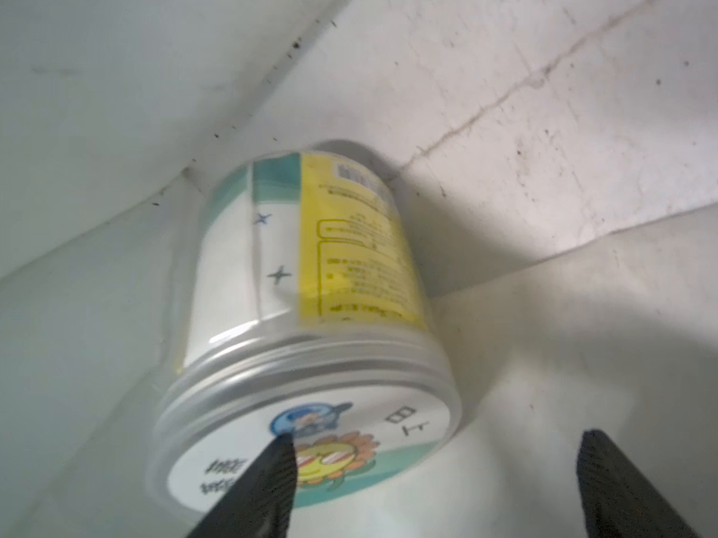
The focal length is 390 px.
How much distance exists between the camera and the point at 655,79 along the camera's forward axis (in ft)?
0.28

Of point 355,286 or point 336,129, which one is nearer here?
point 355,286

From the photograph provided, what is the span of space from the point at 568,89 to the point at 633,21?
0.066 feet

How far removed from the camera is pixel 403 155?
0.14m

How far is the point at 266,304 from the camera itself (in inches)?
4.04

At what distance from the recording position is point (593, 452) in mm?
83

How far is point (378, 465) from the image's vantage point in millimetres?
136

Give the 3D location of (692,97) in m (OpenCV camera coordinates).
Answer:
(0.082, -0.039, 0.082)

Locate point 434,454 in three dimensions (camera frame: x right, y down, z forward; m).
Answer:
(0.030, 0.064, 0.147)

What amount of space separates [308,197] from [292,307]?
33 mm

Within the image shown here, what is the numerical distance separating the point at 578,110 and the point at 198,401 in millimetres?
120

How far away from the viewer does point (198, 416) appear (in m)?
0.10

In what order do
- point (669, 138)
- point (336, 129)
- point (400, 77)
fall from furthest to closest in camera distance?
point (336, 129) > point (400, 77) > point (669, 138)

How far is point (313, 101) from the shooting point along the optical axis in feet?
0.47

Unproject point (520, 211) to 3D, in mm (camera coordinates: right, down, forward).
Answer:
(58, -19, 132)

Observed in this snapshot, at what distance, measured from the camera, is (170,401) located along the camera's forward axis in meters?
0.11

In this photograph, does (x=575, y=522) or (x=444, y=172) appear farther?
(x=444, y=172)

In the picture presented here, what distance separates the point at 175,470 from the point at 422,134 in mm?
115

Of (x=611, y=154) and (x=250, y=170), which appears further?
(x=250, y=170)

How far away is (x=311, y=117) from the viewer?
14.8 centimetres

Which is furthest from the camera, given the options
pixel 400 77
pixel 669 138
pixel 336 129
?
pixel 336 129

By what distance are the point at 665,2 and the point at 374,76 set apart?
0.08 meters

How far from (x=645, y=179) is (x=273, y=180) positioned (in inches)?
4.32
